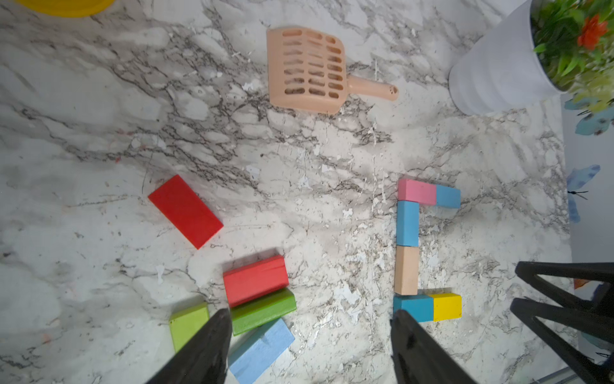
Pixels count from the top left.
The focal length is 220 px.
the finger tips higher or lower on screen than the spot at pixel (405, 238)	lower
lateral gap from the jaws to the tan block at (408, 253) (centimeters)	13.4 to the right
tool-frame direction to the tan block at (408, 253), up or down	down
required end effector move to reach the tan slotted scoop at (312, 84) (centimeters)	0.3 to the right, 8.3 up and 21.2 forward
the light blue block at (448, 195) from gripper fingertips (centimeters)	32.7
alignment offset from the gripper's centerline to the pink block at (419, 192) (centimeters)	15.8 to the right and 4.9 down
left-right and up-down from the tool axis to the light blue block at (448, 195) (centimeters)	21.6 to the right and 6.3 down
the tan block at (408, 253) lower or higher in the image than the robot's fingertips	higher
